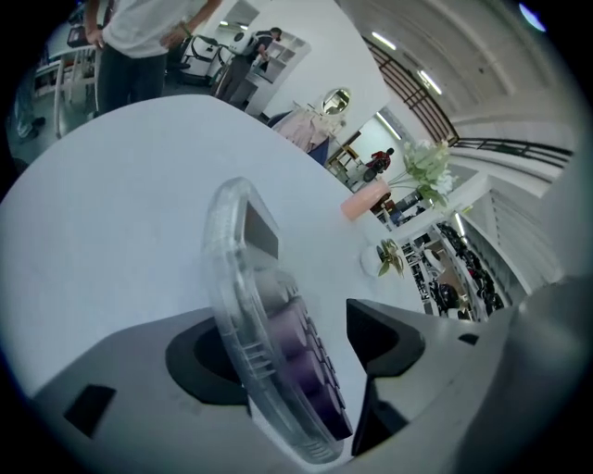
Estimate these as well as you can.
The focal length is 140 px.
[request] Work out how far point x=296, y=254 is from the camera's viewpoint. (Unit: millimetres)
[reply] 187 millimetres, roughly.
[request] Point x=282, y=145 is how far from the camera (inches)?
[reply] Around 13.8 inches.
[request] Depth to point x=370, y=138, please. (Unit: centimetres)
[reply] It's roughly 312.7 centimetres from the lens.
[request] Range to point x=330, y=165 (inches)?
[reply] Estimated at 114.1 inches.
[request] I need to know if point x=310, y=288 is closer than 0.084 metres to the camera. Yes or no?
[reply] no
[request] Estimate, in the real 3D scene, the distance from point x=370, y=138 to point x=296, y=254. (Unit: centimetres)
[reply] I'd say 444.7 centimetres.
